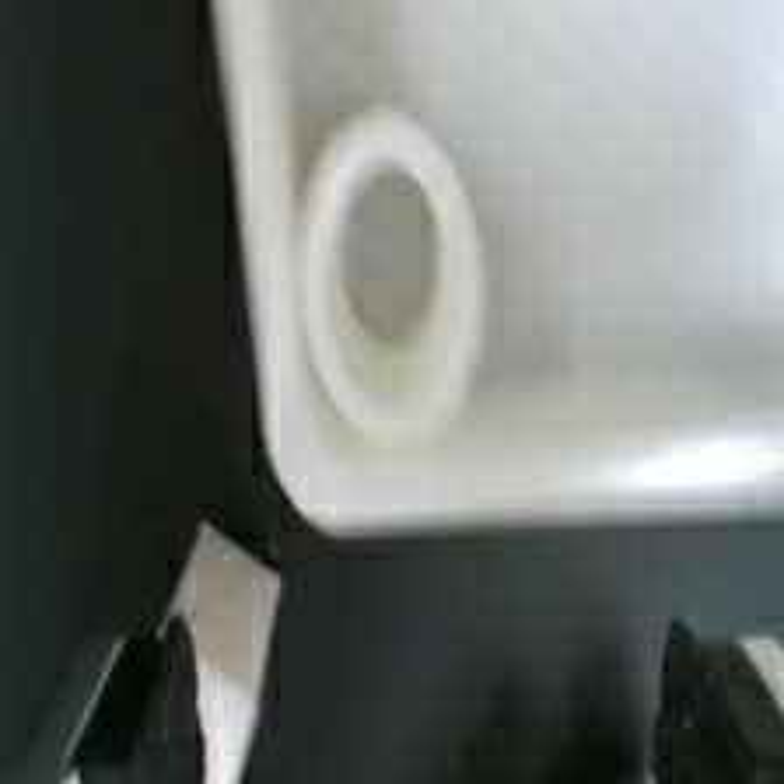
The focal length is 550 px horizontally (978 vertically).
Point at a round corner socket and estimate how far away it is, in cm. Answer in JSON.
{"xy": [386, 274], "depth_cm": 13.2}
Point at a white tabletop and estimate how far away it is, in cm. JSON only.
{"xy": [561, 211], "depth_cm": 13.2}
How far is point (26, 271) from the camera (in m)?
0.132
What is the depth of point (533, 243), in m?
0.133
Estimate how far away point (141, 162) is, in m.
0.128
